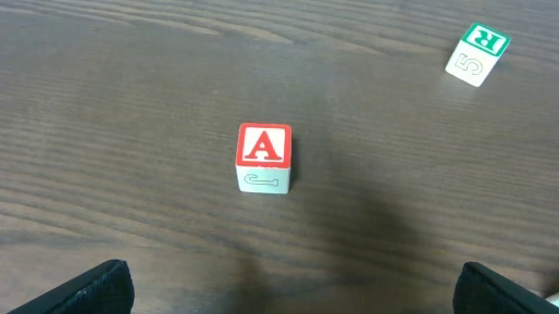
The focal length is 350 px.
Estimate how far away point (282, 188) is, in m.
0.210
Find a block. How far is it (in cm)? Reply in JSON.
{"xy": [262, 160], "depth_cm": 19.3}
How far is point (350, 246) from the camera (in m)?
0.201
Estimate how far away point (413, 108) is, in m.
0.259
